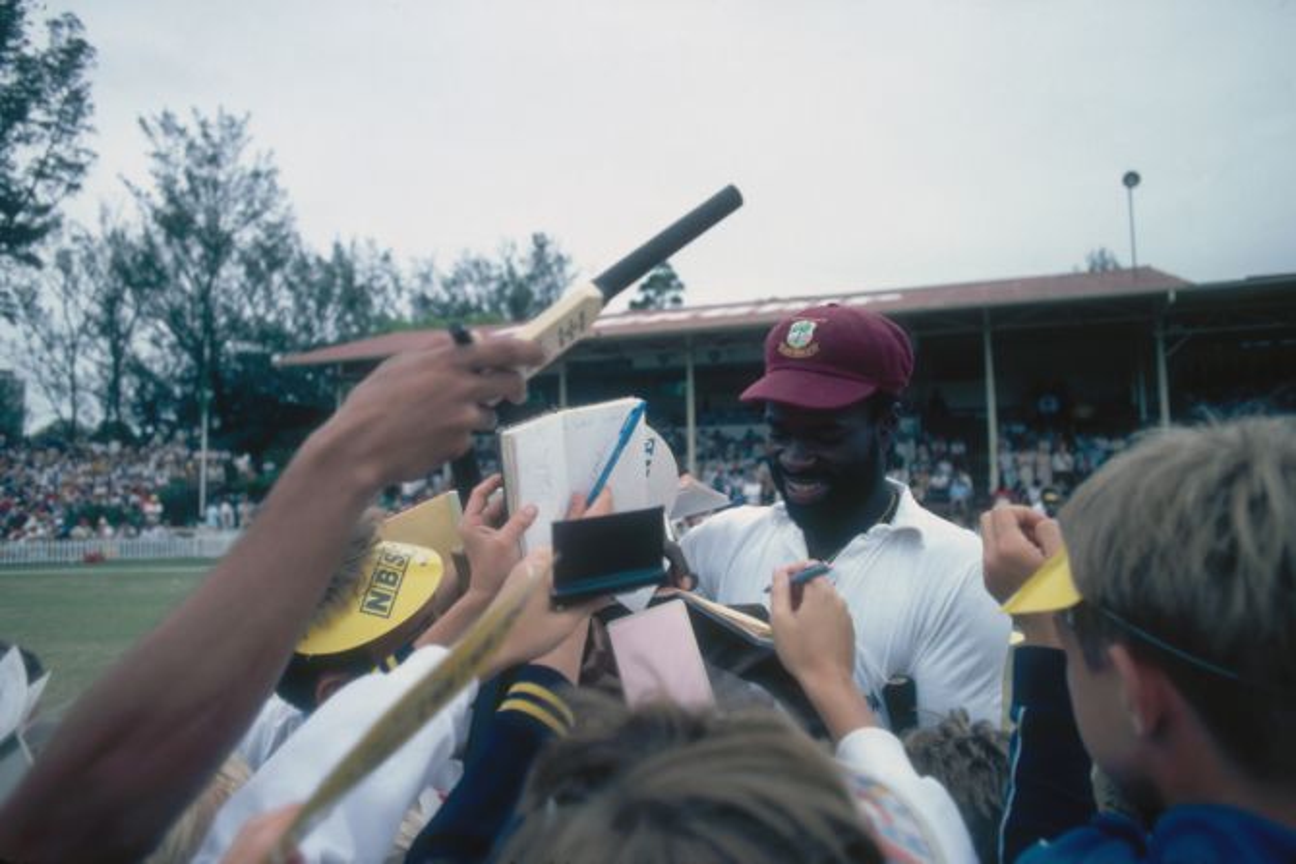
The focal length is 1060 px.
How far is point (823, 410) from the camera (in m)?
1.601
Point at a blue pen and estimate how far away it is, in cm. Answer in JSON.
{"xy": [618, 451], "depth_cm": 116.2}
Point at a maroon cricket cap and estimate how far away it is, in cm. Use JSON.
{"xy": [832, 358], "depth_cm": 159.7}
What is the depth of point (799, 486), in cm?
167.6
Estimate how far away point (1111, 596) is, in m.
0.925
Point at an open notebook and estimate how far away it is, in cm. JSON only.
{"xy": [581, 462], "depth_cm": 113.2}
